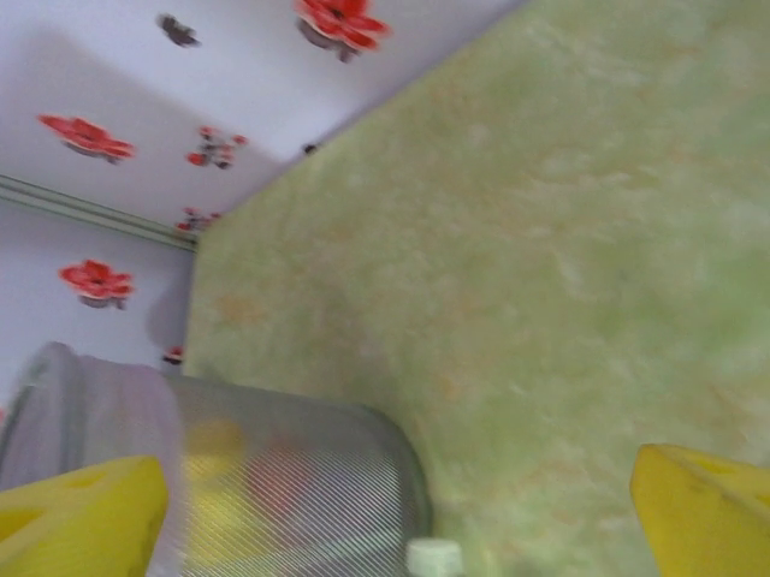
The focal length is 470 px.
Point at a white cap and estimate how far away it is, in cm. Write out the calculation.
Position in the image: (431, 558)
Endpoints: (407, 557), (461, 557)
Apparent span = 461 - 407 = 54 px
Real span: about 4.1 cm
Depth = focal length * real span / apparent span = 470 * 4.1 / 54 = 35.7 cm
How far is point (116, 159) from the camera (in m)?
0.714
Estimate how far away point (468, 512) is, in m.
0.377
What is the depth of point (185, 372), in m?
0.821
